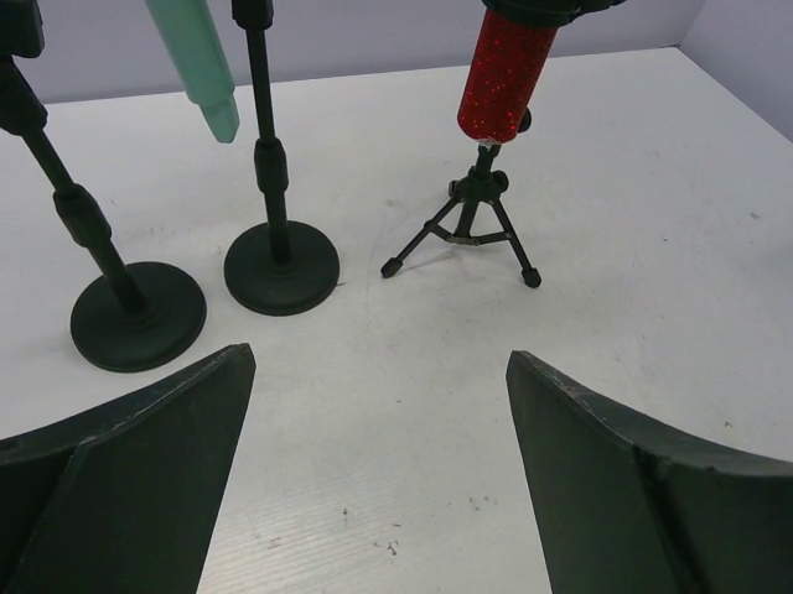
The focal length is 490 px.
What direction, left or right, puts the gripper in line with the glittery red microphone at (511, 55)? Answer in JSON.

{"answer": "right"}

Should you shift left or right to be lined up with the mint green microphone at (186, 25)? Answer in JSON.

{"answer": "left"}

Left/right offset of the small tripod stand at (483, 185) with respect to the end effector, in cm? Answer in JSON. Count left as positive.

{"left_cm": -8.1}

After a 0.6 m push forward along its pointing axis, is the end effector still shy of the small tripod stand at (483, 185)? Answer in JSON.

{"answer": false}

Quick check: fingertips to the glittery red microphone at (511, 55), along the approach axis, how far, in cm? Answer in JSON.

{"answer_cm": 17.8}

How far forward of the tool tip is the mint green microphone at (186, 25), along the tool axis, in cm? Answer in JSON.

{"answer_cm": 21.5}

